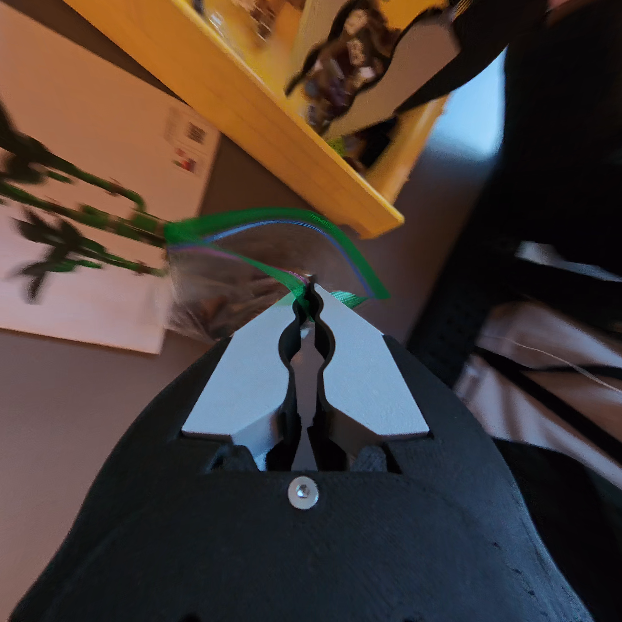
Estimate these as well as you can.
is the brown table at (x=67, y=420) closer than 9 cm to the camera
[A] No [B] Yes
A
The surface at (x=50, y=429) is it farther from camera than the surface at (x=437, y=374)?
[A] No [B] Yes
A
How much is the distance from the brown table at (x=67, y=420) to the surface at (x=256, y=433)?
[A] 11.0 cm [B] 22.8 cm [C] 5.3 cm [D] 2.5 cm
B
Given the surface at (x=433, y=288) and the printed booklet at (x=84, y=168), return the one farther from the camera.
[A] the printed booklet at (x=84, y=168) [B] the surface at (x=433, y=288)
B
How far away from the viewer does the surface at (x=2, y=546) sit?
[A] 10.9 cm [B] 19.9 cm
B
